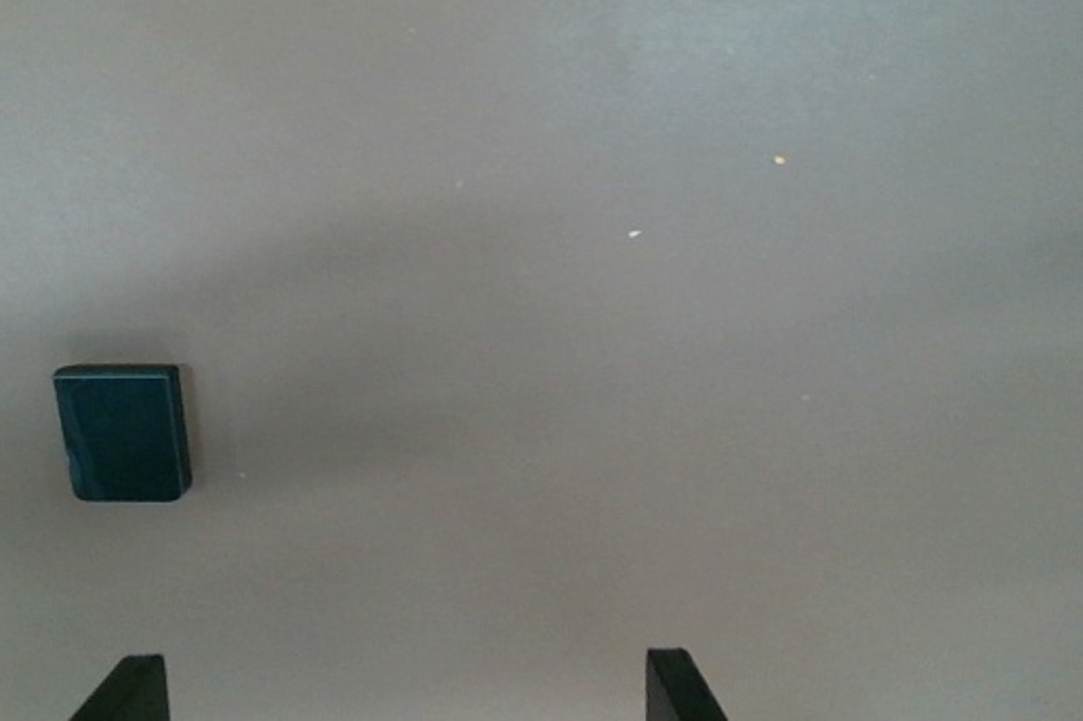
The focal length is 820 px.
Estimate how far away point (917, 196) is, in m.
0.43
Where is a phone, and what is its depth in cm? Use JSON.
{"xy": [123, 429], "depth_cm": 48.3}
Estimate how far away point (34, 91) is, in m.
0.45
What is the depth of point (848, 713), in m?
0.52
